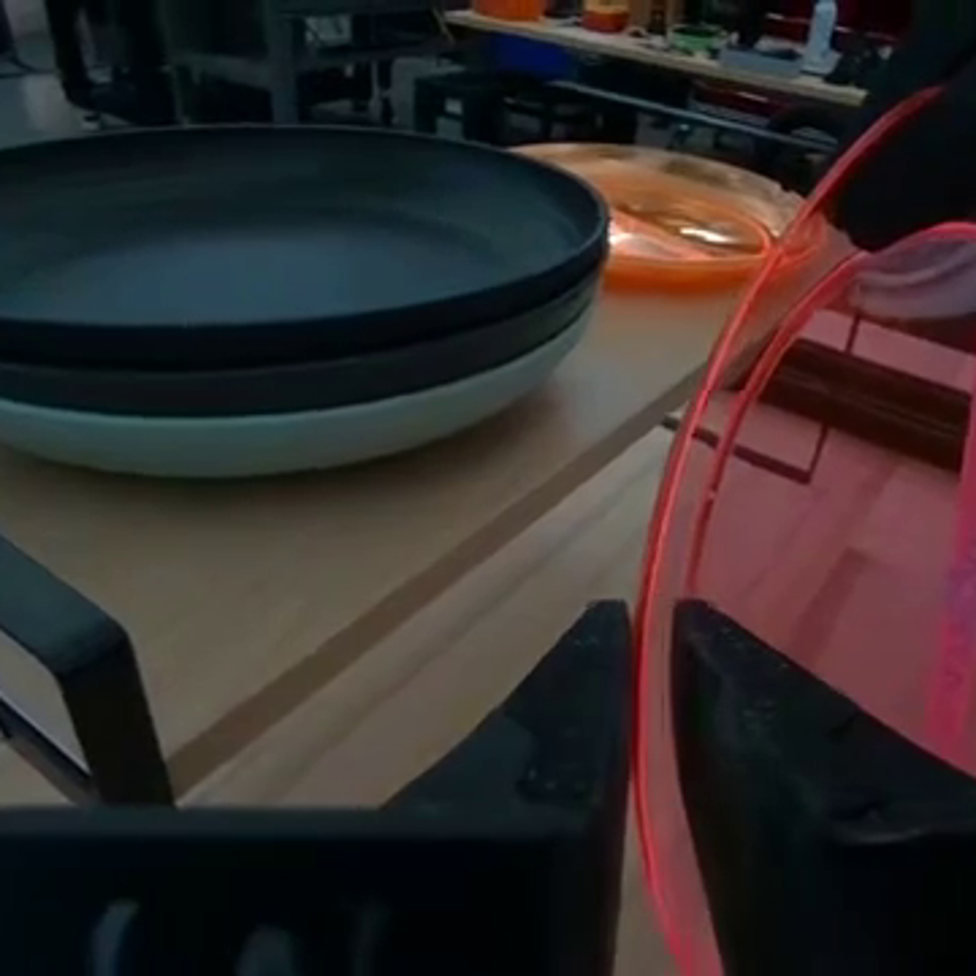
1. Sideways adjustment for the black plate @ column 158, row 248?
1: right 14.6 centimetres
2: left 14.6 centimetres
2: left 14.6 centimetres
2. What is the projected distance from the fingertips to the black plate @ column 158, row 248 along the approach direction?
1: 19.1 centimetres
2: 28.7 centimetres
1: 19.1 centimetres
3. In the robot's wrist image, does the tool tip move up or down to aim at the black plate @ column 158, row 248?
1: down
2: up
2: up
